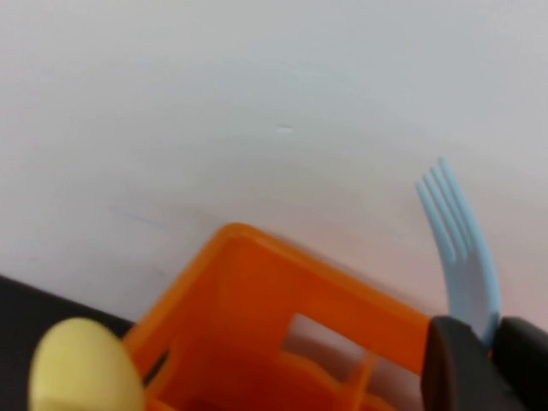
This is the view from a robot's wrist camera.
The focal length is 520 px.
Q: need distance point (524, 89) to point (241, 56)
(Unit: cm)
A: 9.8 centimeters or so.
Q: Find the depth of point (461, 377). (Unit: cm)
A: It's 8.9 centimeters away.
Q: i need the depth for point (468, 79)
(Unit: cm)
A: Its depth is about 17.7 centimeters.
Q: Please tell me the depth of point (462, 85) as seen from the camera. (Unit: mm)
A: The camera is 178 millimeters from point (462, 85).
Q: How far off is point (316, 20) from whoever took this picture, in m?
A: Roughly 0.176 meters from the viewpoint.
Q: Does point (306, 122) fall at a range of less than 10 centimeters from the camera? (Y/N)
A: N
